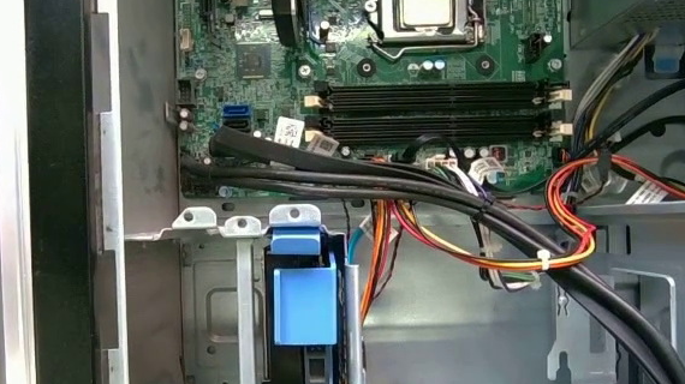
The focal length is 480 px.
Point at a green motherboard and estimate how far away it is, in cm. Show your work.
Position in the image: (234, 61)
Opposite edges: (176, 48), (562, 44)
Size in pixels = sqrt((562 - 176)^2 + (48 - 44)^2) = 386 px
Physical size: about 24.4 cm
Distance from the camera = focal length * physical size / size in pixels = 480 * 24.4 / 386 = 30.3 cm
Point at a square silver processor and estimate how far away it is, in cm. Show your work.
Position in the image: (424, 1)
Opposite edges: (399, 4), (452, 2)
Size in pixels = sqrt((452 - 399)^2 + (4 - 2)^2) = 53 px
Physical size: about 3.3 cm
Distance from the camera = focal length * physical size / size in pixels = 480 * 3.3 / 53 = 29.9 cm
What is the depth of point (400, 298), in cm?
31.8
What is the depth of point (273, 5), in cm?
23.6
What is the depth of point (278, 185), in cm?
23.4
